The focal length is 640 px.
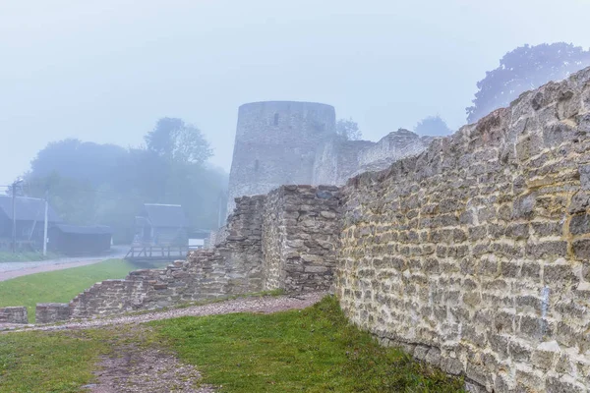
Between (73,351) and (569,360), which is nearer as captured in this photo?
(569,360)

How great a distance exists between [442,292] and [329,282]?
288 inches

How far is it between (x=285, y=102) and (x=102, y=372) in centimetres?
4595

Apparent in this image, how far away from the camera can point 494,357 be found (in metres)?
4.94

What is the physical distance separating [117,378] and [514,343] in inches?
174

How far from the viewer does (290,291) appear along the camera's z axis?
13266mm

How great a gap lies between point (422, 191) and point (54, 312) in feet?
44.0

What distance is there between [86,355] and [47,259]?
45063 mm

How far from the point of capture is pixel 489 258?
204 inches

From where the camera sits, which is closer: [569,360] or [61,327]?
[569,360]

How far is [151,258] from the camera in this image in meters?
43.4

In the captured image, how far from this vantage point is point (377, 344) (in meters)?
7.70

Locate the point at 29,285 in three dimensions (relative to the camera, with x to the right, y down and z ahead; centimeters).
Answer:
(-1091, 366, 2645)

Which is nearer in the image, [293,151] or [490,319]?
[490,319]

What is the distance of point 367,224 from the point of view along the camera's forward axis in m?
8.58

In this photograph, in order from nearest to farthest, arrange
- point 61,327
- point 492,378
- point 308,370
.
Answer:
point 492,378
point 308,370
point 61,327

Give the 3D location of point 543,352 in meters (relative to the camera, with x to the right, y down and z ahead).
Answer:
(1.65, 1.04, 4.28)

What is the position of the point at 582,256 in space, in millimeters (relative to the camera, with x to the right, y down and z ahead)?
(1781, 374, 3979)

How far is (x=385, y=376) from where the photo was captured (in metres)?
6.18

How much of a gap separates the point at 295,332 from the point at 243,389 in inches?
108

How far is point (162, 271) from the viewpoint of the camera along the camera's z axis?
17.5 m

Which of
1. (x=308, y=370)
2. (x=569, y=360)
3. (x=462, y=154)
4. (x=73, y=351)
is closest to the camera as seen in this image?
(x=569, y=360)

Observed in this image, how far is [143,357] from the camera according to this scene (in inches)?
331
